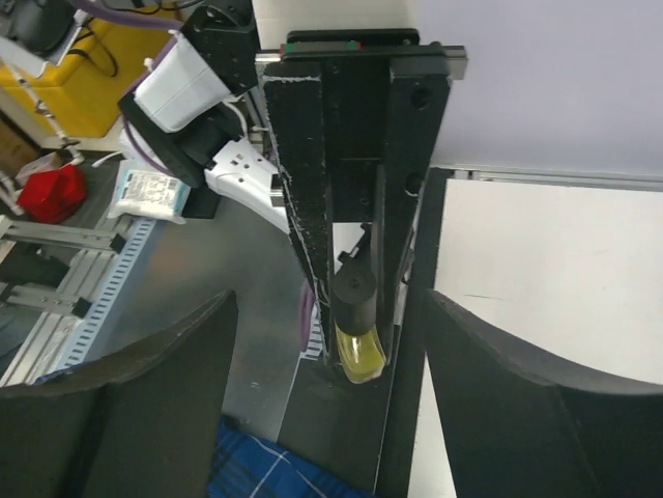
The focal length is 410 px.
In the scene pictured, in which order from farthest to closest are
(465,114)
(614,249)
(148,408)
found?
(465,114)
(614,249)
(148,408)

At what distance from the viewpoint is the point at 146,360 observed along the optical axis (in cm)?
8.4

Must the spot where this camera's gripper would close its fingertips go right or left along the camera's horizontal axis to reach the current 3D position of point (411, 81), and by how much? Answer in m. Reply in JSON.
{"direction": "right", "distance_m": 0.028}

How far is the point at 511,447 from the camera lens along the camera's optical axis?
0.078 metres

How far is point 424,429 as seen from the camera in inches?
19.04

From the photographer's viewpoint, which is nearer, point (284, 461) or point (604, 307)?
point (284, 461)

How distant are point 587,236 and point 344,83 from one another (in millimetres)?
559

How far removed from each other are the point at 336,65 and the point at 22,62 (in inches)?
18.26

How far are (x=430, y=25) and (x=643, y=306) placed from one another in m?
0.459

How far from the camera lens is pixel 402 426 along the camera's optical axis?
49.0cm

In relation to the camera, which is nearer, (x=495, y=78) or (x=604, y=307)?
(x=604, y=307)

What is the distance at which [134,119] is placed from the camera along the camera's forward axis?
41.8 centimetres

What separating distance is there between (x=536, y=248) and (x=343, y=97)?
516 mm

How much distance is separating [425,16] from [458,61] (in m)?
0.460

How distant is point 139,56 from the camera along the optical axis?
89.88 inches

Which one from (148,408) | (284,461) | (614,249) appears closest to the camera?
(148,408)

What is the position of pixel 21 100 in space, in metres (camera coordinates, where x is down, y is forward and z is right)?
(-0.763, 1.986, -1.545)

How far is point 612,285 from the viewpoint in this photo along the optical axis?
532mm

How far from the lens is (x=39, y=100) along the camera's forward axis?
192.6 centimetres

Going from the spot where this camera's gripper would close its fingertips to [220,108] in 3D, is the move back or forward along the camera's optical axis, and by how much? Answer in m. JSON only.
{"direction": "forward", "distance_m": 0.317}

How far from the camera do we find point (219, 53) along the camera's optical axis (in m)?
0.276

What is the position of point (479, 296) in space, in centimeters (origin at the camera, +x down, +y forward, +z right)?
(5.8, 55.8, 20.2)

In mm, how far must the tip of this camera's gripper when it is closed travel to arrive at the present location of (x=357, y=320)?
13

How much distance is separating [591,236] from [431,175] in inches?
10.05

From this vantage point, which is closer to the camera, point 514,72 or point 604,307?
point 604,307

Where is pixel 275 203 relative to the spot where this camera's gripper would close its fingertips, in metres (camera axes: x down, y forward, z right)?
(-0.046, 0.081, -0.031)

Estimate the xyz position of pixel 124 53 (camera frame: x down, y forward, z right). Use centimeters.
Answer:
(-109.2, 218.1, -113.3)
